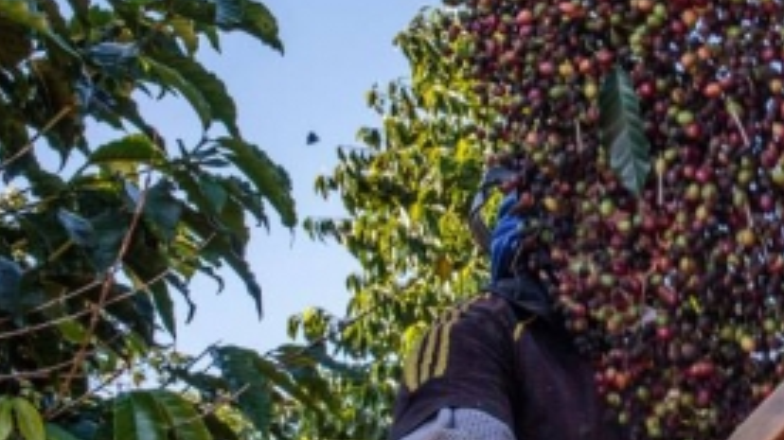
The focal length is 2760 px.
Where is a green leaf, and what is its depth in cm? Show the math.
Pixel: (623, 132)
Edge pixels: (614, 69), (634, 191)
Size in the image = √((634 - 614)² + (191 - 69)²) = 124 px
True size ≈ 9.6 cm
Depth = focal length × true size / size in the image = 2760 × 9.6 / 124 = 213.7 cm
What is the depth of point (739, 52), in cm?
212.2
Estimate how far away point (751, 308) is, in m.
2.11
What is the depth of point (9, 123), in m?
2.71
